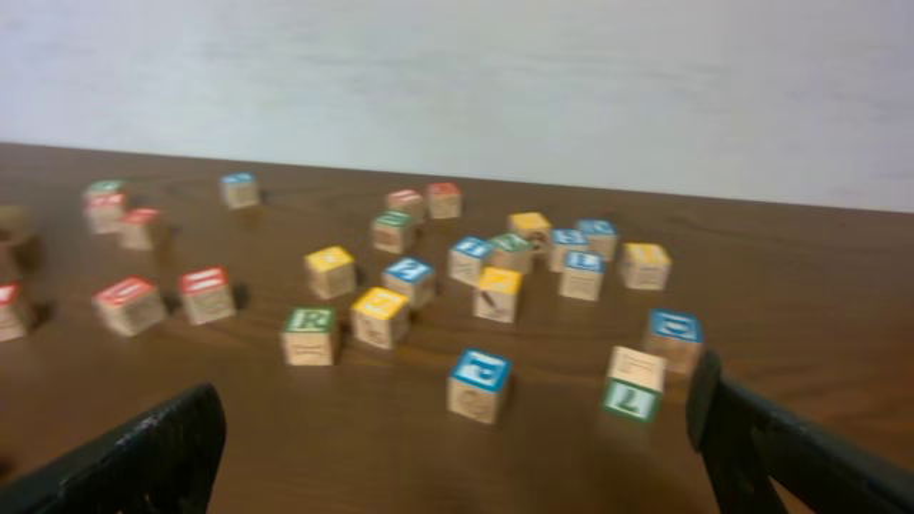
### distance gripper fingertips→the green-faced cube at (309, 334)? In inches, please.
The fingertips are 9.5 inches from the green-faced cube at (309, 334).

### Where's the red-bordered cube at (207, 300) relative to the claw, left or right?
Confirmed: left.

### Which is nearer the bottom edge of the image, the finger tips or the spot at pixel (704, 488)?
The spot at pixel (704, 488) is closer to the bottom edge than the finger tips.

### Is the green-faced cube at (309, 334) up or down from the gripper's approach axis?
To aim directly at the green-faced cube at (309, 334), the end effector must shift, in its own frame, down.

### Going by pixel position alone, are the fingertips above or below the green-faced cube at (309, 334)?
In the picture, the fingertips are below the green-faced cube at (309, 334).

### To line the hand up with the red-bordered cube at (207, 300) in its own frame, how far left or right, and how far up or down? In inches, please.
The sideways and vertical offset from the gripper's axis to the red-bordered cube at (207, 300) is 7.5 inches to the left and 4.2 inches down.

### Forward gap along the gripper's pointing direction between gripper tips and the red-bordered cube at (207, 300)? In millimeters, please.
Roughly 235 millimeters.

